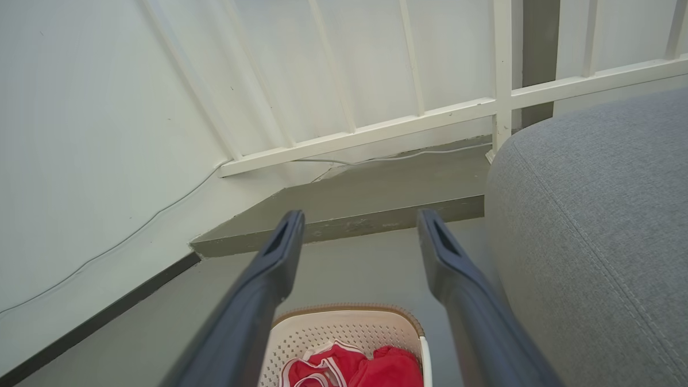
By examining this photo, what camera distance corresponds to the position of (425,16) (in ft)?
2.669

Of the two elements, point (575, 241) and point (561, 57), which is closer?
point (575, 241)

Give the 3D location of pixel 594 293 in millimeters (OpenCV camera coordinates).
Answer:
(202, 81, 214)

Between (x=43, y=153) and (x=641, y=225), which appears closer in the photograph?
(x=641, y=225)

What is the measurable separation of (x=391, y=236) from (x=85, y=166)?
0.827m

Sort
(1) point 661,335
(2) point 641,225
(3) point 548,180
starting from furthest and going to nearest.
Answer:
1. (3) point 548,180
2. (2) point 641,225
3. (1) point 661,335

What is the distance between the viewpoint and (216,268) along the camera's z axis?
90.7 centimetres

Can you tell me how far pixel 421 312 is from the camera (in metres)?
0.556

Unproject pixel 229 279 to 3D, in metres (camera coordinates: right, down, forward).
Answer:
(-0.341, 0.257, 0.840)

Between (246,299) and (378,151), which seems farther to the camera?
(378,151)

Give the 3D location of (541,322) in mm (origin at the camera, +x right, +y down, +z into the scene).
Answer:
(205, 134, 278)

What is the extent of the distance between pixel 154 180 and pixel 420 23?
0.913 meters

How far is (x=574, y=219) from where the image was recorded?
10.16 inches

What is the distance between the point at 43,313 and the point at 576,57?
163.7cm

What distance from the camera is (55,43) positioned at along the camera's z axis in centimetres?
61.9

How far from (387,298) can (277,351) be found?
0.248m

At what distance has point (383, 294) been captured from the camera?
621 millimetres

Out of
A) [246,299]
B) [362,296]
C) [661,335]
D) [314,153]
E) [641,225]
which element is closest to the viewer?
[246,299]

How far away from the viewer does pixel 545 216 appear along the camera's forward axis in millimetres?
290

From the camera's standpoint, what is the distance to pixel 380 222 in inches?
30.63

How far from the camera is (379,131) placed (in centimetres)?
77.1

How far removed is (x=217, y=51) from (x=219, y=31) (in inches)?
2.12

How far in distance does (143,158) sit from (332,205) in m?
0.555
